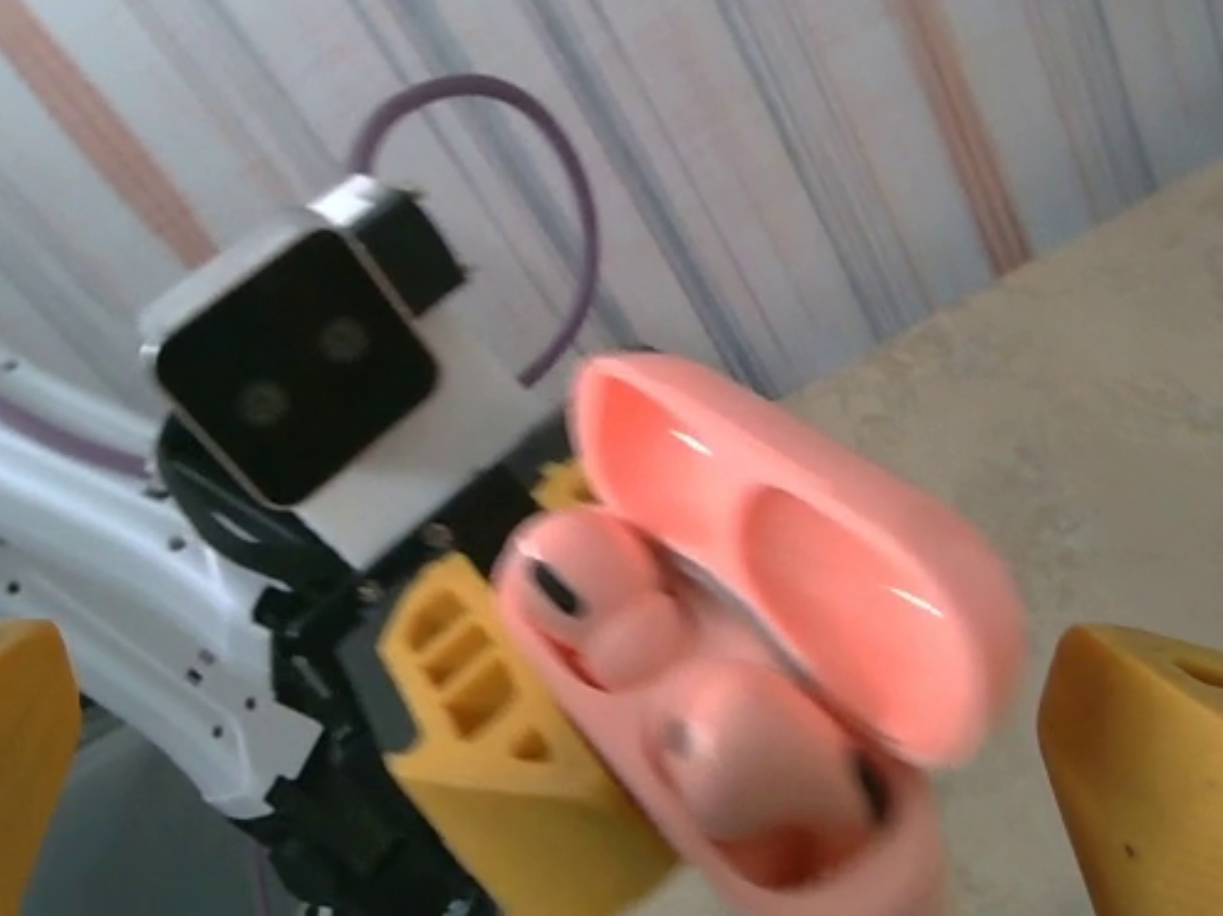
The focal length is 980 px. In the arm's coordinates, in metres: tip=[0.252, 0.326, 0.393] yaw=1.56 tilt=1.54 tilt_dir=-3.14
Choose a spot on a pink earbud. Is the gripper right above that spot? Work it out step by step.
Pink earbud: at (595, 600)
Where the gripper would land: (608, 736)
Offset right in the picture ~ 0.003 m
Offset up in the picture ~ 0.010 m
Picture right, in the arm's axes = (cos(yaw), sin(yaw)) = (cos(1.56), sin(1.56)) = (0.011, 1.000)
Picture up, in the arm's axes = (-sin(yaw), cos(yaw)) = (-1.000, 0.011)
Move = offset right * picture right + offset up * picture up = 0.003 * (0.011, 1.000) + 0.010 * (-1.000, 0.011) = (-0.010, 0.003) m
Goal = tip + move = (0.252, 0.326) + (-0.010, 0.003) = (0.242, 0.329) m
Length of the move = sqrt((-0.010)**2 + 0.003**2) = 0.010 m
Lined up (within 0.02 m)? 0.010 < 0.02, so yes
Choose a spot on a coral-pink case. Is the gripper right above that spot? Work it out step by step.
Coral-pink case: at (847, 580)
Where the gripper would land: (608, 736)
Offset right in the picture ~ 0.029 m
Offset up in the picture ~ -0.001 m
Picture right, in the arm's axes = (cos(yaw), sin(yaw)) = (cos(1.56), sin(1.56)) = (0.011, 1.000)
Picture up, in the arm's axes = (-sin(yaw), cos(yaw)) = (-1.000, 0.011)
Move = offset right * picture right + offset up * picture up = 0.029 * (0.011, 1.000) + (-0.001) * (-1.000, 0.011) = (0.001, 0.029) m
Goal = tip + move = (0.252, 0.326) + (0.001, 0.029) = (0.253, 0.355) m
Length of the move = sqrt(0.001**2 + 0.029**2) = 0.029 m
Lined up (within 0.02 m)? 0.029 >= 0.02, so no
